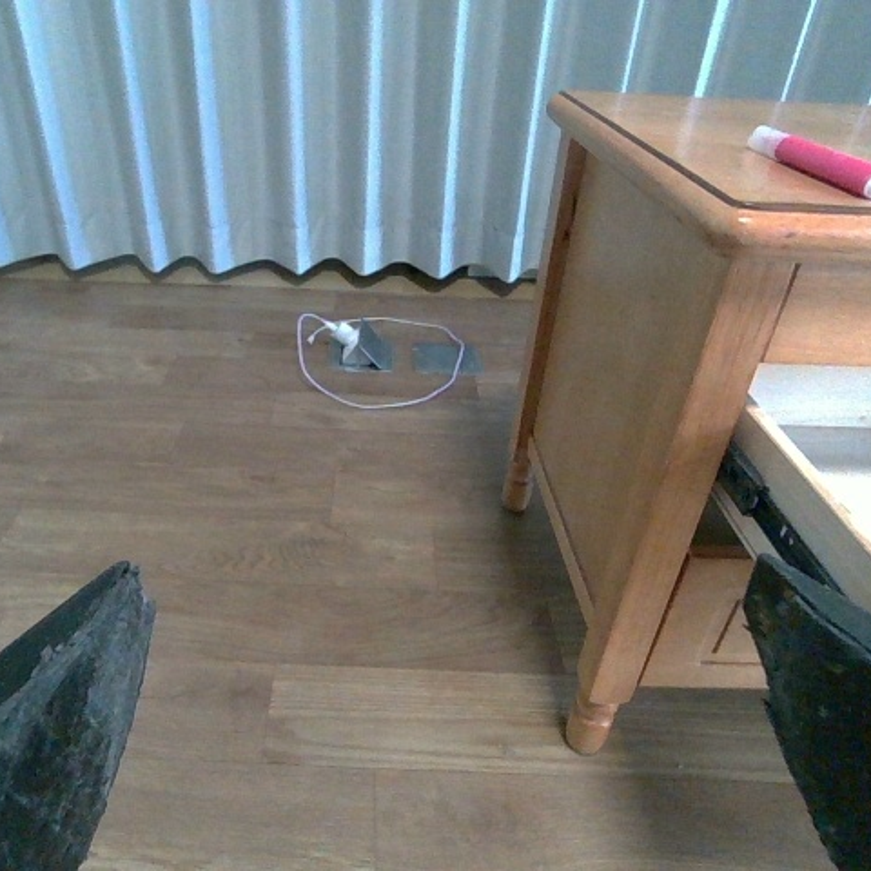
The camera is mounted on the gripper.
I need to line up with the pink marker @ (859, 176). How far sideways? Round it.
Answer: 26 cm right
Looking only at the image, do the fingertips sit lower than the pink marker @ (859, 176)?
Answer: yes
